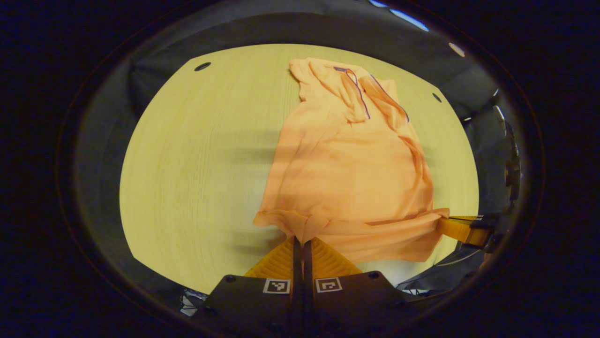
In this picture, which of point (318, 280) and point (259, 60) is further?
point (259, 60)

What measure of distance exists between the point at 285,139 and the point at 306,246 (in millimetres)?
165

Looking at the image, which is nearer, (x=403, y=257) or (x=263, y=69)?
(x=403, y=257)

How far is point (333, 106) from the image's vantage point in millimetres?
240

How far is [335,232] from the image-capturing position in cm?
16.7

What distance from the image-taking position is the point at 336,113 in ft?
0.767

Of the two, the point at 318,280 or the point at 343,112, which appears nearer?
the point at 318,280

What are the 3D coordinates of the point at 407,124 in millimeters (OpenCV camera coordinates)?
(228, -115, 247)

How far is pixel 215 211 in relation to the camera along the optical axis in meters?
0.180

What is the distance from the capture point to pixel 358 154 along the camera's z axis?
212 mm

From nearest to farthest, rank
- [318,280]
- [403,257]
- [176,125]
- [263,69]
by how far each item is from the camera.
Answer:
[318,280], [403,257], [176,125], [263,69]

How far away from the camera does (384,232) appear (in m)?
0.169

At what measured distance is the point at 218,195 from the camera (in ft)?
0.616

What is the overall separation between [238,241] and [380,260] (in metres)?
0.212

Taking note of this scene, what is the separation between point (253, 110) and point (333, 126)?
14.6cm

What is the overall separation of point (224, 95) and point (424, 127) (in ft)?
1.619

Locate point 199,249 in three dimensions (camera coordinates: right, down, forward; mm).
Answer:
(-150, 131, 158)

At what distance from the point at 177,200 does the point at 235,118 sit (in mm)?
187

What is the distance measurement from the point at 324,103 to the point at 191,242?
34.5 cm

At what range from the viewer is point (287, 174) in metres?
0.196

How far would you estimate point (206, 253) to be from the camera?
15.8cm

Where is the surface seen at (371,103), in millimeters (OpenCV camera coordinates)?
(148, -162, 254)

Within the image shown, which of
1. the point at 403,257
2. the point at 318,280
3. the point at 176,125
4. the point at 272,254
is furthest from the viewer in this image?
the point at 176,125
